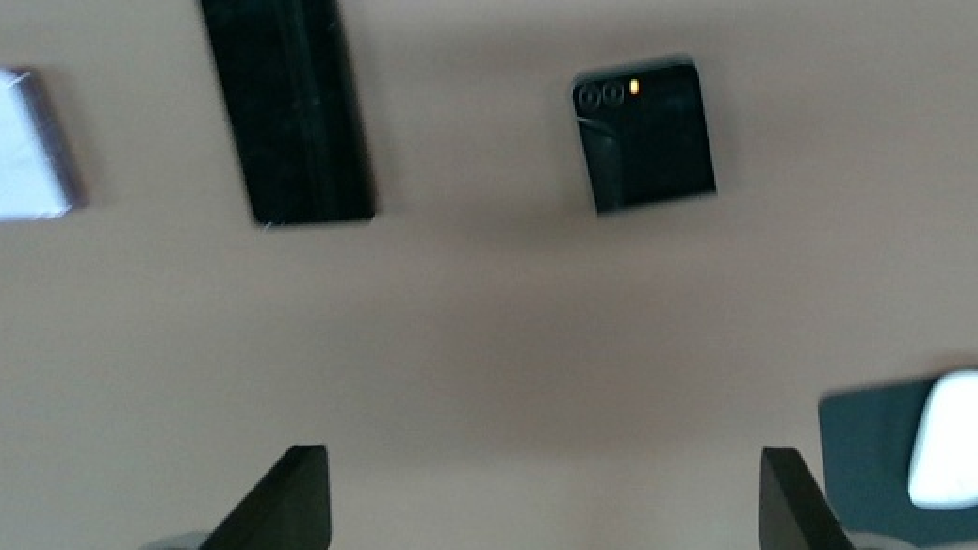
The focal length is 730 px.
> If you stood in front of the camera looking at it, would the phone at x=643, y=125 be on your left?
yes
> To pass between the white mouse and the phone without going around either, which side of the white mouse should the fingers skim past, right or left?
left
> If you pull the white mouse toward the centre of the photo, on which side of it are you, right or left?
left
